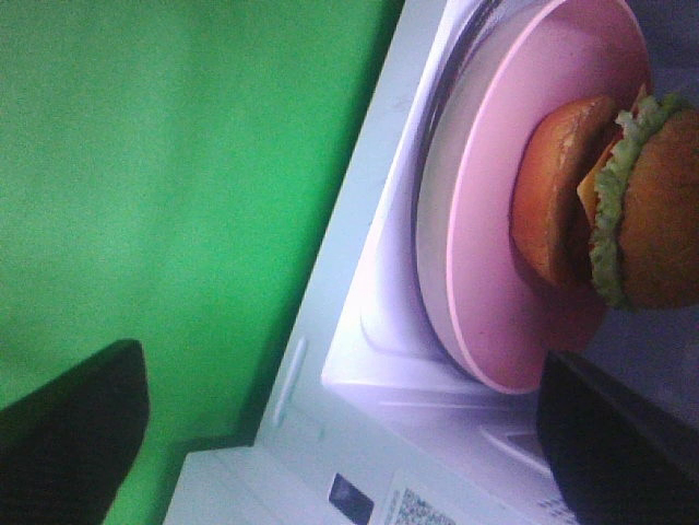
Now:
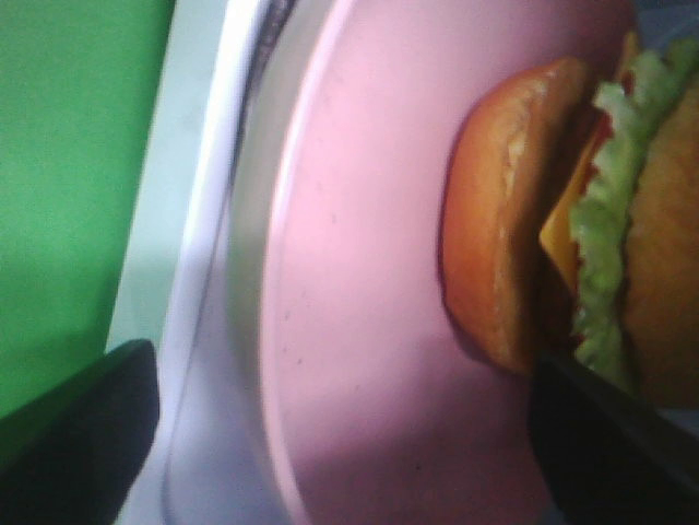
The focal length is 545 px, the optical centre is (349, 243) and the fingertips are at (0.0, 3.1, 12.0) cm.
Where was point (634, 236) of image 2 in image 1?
[629, 192]
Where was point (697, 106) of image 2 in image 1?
[671, 128]
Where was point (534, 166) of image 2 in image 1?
[577, 154]
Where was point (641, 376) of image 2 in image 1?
[625, 277]
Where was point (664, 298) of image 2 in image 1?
[642, 225]
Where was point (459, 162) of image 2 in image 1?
[532, 147]
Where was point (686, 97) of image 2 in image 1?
[666, 123]
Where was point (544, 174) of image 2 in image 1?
[582, 159]
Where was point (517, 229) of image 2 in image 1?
[563, 188]
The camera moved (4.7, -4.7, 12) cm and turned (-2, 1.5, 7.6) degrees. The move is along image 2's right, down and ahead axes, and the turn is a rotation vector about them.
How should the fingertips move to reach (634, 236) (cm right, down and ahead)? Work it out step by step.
Match in image 1: (629, 192)
Lens distortion: small
Corrected for the turn = (629, 192) rotated by (2, -1.5, -7.6) degrees = (602, 138)
Disparity in y = 138 - 236 = -98 px
Pixels from centre = 138 - 243 = -105 px
Depth = (focal length · move down - pixels from centre · move ahead) / disparity = (545 · (-4.7) - (-105) · 12) / (-98) = (-2561.5 - (-1260)) / (-98) = -1301.5 / (-98) = 13.3 cm
Right of the camera = (x - centre x) · depth / focal length = (634 - 349) · 13.3 / 545 = 7.0 cm
Down from the camera = (y - centre y) · depth / focal length = (236 - 243) · 13.3 / 545 = -0.2 cm
Offset = (right, down, depth) - fingertips = (7.0, -0.2, 13.3) - (0.0, 3.1, 12.0) = (7.0, -3.3, 1.3) cm
Between the fingers? no
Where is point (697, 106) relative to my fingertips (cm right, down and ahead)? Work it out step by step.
Match in image 1: (671, 128)
Lens distortion: small
Corrected for the turn = (671, 128) rotated by (2, -1.5, -7.6) degrees = (636, 69)
Disparity in x = 636 - 697 = -61 px
Pixels from centre = 636 - 349 = 287 px
Depth = (focal length · move right - pixels from centre · move ahead) / disparity = (545 · 4.7 - 287 · 12) / (-61) = (2561.5 - 3444) / (-61) = -882.5 / (-61) = 14.5 cm
Right of the camera = (x - centre x) · depth / focal length = (697 - 349) · 14.5 / 545 = 9.3 cm
Down from the camera = (y - centre y) · depth / focal length = (106 - 243) · 14.5 / 545 = -3.6 cm
Offset = (right, down, depth) - fingertips = (9.3, -3.6, 14.5) - (0.0, 3.1, 12.0) = (9.3, -6.7, 2.5) cm
Between the fingers? no
